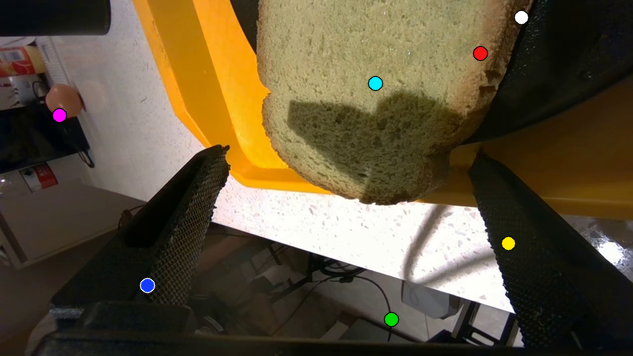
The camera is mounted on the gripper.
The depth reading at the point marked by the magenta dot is 56.0 cm.
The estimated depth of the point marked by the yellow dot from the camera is 9.4 cm.
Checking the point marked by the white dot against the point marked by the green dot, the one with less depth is the point marked by the white dot.
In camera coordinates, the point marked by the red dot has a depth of 8.5 cm.
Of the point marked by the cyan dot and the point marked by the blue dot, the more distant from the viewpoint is the point marked by the cyan dot.
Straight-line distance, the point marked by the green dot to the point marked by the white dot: 134.6 cm.
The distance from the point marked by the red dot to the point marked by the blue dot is 10.0 cm.
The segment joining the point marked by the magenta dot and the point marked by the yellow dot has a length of 70.7 cm.
